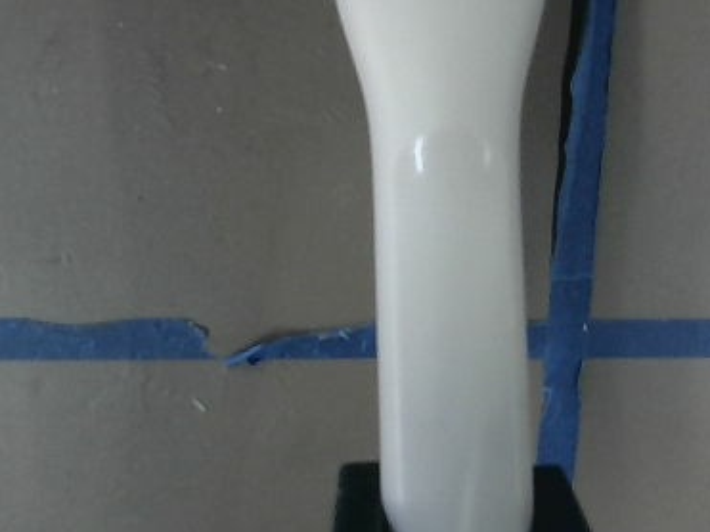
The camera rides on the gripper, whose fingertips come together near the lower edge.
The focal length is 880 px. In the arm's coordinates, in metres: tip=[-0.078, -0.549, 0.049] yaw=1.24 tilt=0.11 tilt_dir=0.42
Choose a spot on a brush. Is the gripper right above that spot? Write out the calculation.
Brush: pixel (443, 29)
Spot straight below the gripper: (454, 525)
Error right in the image ~ -0.002 m
Error up in the image ~ 0.088 m
Image right, in the arm's axes = (cos(yaw), sin(yaw)) = (cos(1.24), sin(1.24)) = (0.325, 0.946)
Image up, in the arm's axes = (-sin(yaw), cos(yaw)) = (-0.946, 0.325)
Move = error right * image right + error up * image up = -0.002 * (0.325, 0.946) + 0.088 * (-0.946, 0.325) = (-0.084, 0.027) m
New position = tip + move = (-0.078, -0.549) + (-0.084, 0.027) = (-0.162, -0.522) m
Distance to move = sqrt((-0.084)**2 + 0.027**2) = 0.088 m
Lined up (within 0.02 m)? 0.088 >= 0.02, so no
